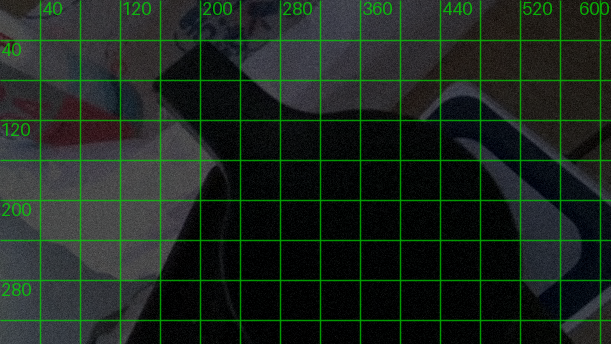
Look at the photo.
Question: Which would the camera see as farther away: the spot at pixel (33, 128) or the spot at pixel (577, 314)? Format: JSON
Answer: {"answer": "spot at pixel (33, 128)"}

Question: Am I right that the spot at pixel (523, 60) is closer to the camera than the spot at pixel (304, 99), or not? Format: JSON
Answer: {"answer": false}

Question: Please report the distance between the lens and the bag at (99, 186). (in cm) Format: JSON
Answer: {"answer_cm": 21.9}

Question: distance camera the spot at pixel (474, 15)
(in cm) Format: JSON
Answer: {"answer_cm": 24.4}

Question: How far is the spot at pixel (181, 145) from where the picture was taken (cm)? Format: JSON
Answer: {"answer_cm": 20.9}

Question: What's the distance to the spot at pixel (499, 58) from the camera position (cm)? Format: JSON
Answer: {"answer_cm": 24.7}

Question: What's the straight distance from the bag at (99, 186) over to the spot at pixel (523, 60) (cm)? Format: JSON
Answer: {"answer_cm": 20.9}

